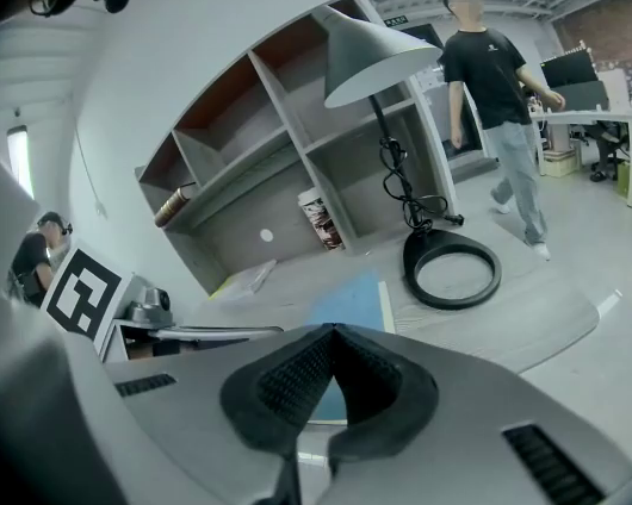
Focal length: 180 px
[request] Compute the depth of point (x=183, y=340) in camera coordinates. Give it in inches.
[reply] approx. 4.2 inches
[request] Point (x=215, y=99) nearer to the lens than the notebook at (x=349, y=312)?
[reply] no
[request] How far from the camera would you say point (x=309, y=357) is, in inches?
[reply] approx. 3.2 inches
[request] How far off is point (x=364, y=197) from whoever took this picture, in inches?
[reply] approx. 19.2 inches
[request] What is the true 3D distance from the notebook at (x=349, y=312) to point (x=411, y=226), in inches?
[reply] approx. 7.9 inches
